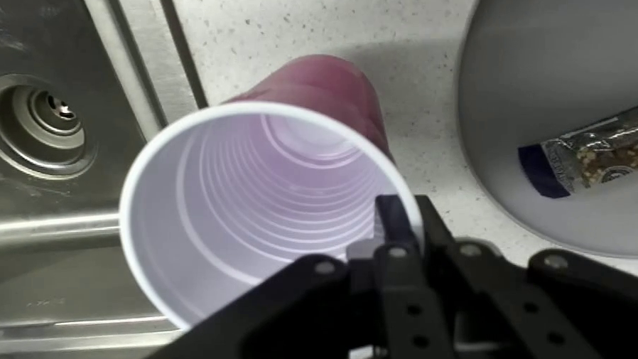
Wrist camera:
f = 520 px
**How far from the camera would you say the spot at x=69, y=293 is?**
0.492 meters

**If you measured straight from the spot at x=284, y=34 to the spot at x=143, y=241 with a ruler, what would you get?**
0.161 meters

**What's the depth to the spot at x=143, y=241?**
0.163 meters

